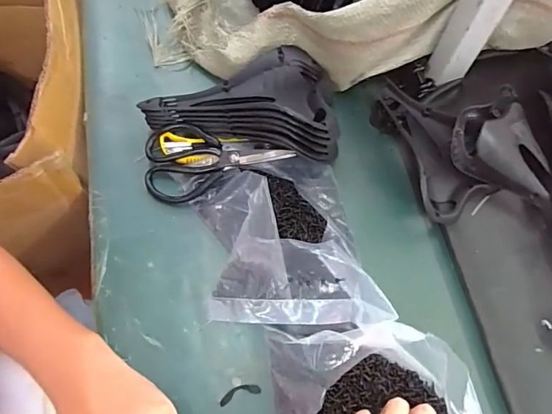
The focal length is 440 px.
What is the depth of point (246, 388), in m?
0.471
